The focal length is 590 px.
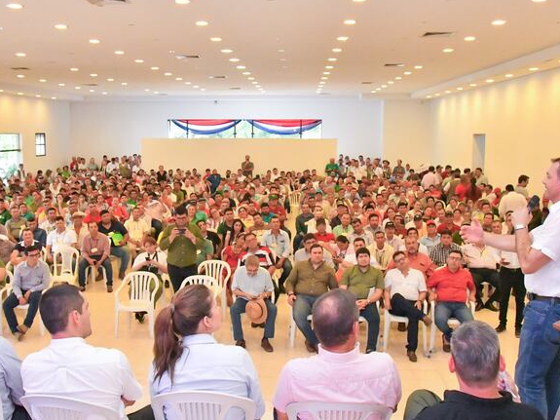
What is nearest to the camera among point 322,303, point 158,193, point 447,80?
point 322,303

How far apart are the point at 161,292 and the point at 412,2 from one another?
4737mm

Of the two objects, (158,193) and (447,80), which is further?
(447,80)

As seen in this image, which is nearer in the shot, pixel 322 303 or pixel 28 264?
pixel 322 303

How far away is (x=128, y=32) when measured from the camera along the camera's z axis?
30.0 feet

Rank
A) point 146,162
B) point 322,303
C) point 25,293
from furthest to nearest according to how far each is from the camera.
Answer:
1. point 146,162
2. point 25,293
3. point 322,303

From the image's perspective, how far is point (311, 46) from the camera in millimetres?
10747

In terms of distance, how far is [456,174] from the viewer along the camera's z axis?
15485 mm

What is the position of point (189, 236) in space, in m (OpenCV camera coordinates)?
(-1.16, 0.34, 7.44)

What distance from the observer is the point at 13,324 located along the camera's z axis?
21.6 ft

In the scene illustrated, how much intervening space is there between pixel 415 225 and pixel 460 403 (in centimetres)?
707

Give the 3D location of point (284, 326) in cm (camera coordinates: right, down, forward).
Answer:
(6, 141, 712)

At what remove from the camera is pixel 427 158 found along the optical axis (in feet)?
83.0

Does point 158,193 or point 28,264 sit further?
point 158,193

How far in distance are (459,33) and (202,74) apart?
808 centimetres

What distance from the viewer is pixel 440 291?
6.25m

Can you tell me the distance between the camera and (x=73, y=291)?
290 cm

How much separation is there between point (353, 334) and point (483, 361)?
2.19 ft

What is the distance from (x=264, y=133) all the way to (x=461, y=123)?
1018 cm

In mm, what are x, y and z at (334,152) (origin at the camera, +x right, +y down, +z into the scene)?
(2023, -2145, 21977)

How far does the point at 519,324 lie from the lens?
6812 mm

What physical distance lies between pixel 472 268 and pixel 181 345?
5.86 metres

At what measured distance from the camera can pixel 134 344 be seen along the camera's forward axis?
640 centimetres
